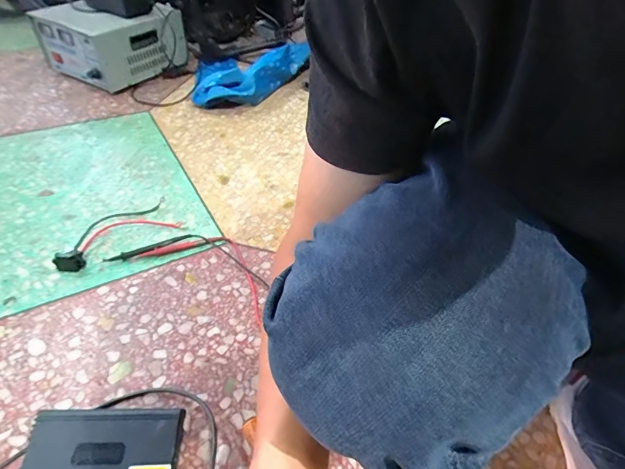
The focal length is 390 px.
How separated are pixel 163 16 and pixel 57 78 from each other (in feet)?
1.156

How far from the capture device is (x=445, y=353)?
146 millimetres

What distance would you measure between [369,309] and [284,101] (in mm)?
982

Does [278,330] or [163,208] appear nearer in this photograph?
[278,330]

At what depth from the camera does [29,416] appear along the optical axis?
0.474 meters

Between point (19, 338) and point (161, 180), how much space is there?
1.207 feet

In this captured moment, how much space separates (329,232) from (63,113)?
3.519 ft

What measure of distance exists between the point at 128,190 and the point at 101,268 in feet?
0.647

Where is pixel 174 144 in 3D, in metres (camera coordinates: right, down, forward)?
(-0.310, -0.203, 0.907)

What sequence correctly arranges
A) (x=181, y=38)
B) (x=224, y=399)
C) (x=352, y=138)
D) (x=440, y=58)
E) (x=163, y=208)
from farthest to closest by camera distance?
1. (x=181, y=38)
2. (x=163, y=208)
3. (x=224, y=399)
4. (x=352, y=138)
5. (x=440, y=58)

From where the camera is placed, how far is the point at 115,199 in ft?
2.497

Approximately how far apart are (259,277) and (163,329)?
0.155 m

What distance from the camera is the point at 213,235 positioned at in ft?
2.271

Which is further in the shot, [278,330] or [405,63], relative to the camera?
[405,63]

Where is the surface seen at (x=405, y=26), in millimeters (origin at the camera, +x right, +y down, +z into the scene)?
(48, -106, 199)

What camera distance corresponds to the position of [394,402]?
146 millimetres

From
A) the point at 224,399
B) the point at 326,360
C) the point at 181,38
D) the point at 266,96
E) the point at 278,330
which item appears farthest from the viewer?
the point at 181,38

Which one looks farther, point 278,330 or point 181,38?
point 181,38

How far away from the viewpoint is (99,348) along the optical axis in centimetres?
53.9

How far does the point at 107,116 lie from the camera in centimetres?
101.8

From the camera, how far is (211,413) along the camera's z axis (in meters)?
0.478

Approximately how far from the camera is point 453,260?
16.6 centimetres

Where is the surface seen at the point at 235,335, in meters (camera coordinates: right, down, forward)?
(-0.106, 0.141, 0.554)
